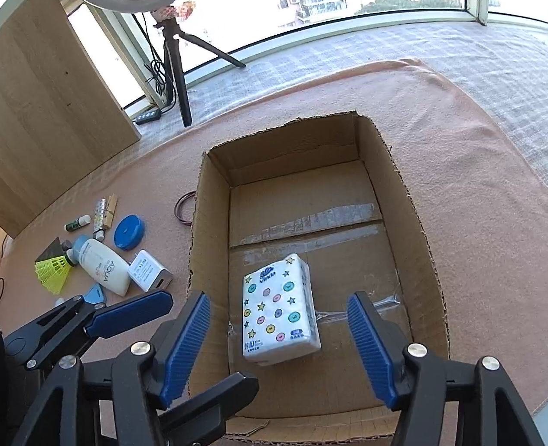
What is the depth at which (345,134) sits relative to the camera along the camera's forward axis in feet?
0.841

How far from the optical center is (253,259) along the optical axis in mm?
256

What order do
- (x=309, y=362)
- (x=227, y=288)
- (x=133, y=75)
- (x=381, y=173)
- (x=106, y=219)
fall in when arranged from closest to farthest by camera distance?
(x=309, y=362)
(x=381, y=173)
(x=227, y=288)
(x=106, y=219)
(x=133, y=75)

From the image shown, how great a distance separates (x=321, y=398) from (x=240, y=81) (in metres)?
0.504

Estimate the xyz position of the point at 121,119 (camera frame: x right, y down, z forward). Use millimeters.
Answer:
(-285, -194, 418)

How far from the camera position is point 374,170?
243mm

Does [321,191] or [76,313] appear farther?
[321,191]

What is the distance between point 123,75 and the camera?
47.0 cm

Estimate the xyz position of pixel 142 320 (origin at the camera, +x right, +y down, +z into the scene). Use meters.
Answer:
(-0.083, 0.061, 0.147)

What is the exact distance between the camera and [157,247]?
1.004 ft

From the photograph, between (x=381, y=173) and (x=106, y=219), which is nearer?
(x=381, y=173)

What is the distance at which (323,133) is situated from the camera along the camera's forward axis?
25.6cm

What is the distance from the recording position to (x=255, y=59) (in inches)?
19.49

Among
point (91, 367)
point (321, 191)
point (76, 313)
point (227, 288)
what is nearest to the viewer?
point (91, 367)

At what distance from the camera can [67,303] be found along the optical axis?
131 millimetres

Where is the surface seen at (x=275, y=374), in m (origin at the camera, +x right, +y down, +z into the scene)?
(0.001, 0.125, 0.198)

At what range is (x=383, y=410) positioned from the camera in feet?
0.509

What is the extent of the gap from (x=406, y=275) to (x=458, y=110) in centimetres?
26.2

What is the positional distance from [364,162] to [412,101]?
6.00 inches

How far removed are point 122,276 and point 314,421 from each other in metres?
0.253

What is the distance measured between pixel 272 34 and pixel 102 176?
466mm

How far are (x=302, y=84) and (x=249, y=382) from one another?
0.410 m

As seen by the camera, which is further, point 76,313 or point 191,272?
point 191,272
